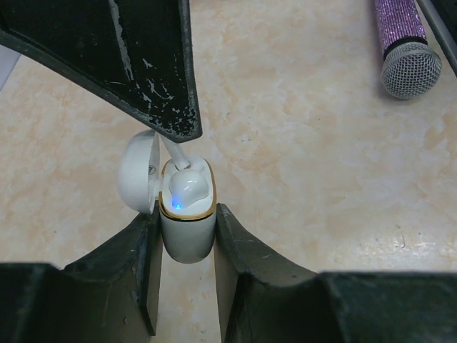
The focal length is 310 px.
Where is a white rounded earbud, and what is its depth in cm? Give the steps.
Location: (189, 186)
Edge pixels: (170, 191), (207, 185)
Size in pixels = sqrt((207 - 170)^2 + (191 - 185)^2) = 37 px
Physical size ≈ 1.4 cm
Depth = focal length * physical size / size in pixels = 310 * 1.4 / 37 = 11.7 cm
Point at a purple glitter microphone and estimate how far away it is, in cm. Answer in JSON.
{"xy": [412, 66], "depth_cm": 30.2}
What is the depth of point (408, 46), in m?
0.313
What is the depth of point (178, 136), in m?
0.127
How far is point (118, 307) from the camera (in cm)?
5.8
